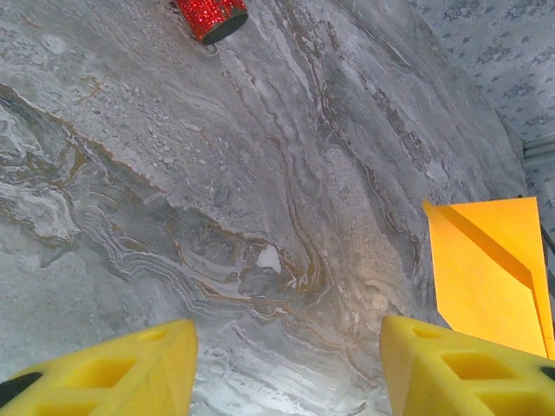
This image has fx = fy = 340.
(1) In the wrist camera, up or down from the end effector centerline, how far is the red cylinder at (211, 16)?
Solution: up by 0.089 m
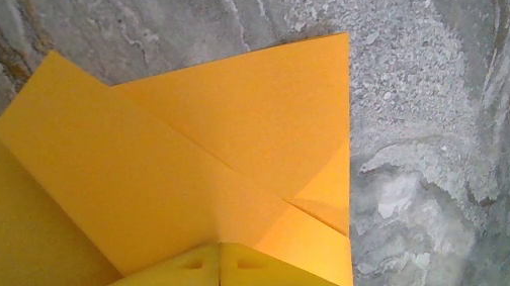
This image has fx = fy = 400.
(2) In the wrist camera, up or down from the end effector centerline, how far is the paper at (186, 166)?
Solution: up by 0.028 m
